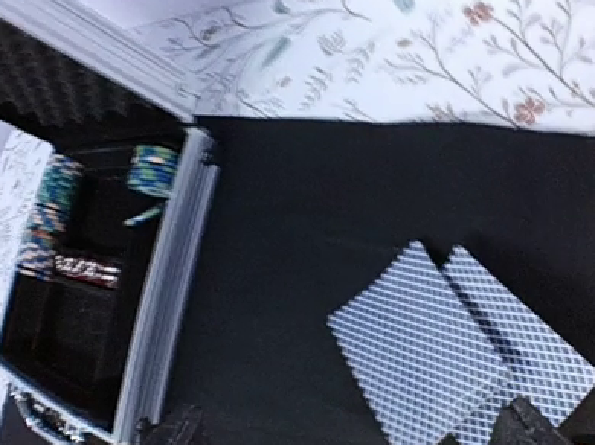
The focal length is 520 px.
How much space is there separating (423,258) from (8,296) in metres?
0.371

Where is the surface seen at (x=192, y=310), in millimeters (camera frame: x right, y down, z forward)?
(-66, 56, 321)

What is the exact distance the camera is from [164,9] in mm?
448

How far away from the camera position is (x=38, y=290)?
416 mm

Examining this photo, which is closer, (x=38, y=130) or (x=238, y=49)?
(x=238, y=49)

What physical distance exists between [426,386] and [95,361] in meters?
0.247

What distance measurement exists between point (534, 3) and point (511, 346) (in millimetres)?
186

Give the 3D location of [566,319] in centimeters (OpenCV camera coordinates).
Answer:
(11.0, 4.3, 19.4)

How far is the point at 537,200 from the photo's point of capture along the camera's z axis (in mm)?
217

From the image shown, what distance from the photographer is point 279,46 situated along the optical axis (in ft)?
1.178

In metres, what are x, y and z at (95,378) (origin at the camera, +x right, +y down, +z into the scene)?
(-0.139, 0.109, 0.330)

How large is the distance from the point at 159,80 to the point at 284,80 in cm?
8.7

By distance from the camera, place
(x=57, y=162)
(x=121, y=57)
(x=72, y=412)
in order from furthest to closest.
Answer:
1. (x=57, y=162)
2. (x=72, y=412)
3. (x=121, y=57)

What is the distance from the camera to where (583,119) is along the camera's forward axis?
0.215 m

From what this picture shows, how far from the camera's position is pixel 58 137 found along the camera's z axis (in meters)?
0.428

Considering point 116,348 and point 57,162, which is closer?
point 116,348

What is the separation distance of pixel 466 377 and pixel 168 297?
0.617 ft

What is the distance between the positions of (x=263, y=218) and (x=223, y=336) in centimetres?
7.4

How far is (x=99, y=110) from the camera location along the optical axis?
1.232 ft

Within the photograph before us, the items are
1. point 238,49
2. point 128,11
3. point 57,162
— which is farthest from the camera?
point 128,11

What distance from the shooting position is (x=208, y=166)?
0.343 m

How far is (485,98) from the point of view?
251 mm

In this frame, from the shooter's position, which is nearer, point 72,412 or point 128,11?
point 72,412
